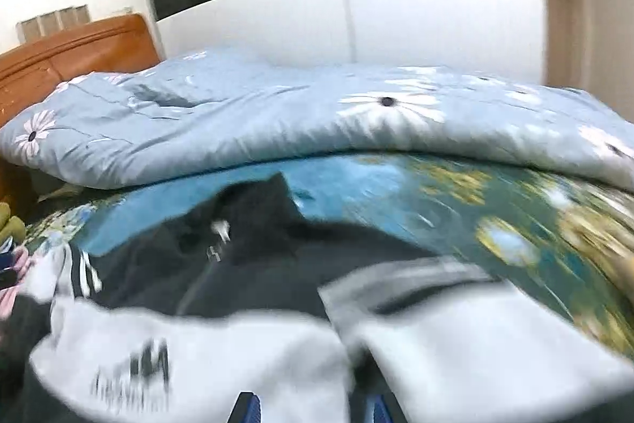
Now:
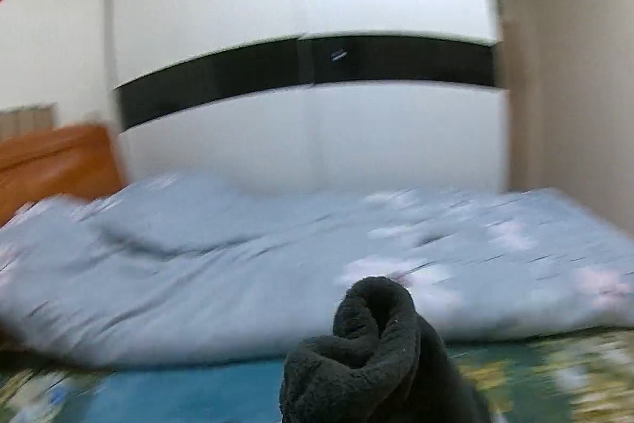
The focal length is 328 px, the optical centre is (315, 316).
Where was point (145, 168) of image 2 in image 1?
[179, 49]
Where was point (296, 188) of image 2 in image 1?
[329, 64]
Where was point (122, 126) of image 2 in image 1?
[155, 17]
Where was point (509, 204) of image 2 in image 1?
[536, 88]
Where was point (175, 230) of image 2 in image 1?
[204, 88]
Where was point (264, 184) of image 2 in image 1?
[297, 61]
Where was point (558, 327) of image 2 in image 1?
[553, 161]
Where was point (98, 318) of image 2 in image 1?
[126, 148]
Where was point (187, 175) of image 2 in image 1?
[220, 51]
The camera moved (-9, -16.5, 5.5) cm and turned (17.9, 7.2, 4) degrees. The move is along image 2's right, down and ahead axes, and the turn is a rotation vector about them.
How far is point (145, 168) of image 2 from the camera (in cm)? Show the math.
Same point in image 1: (179, 49)
Lens distortion: too large to triangulate
Depth ≈ 150.5 cm
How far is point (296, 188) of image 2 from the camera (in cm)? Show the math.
Same point in image 1: (329, 64)
Lens distortion: too large to triangulate
Depth ≈ 159.1 cm
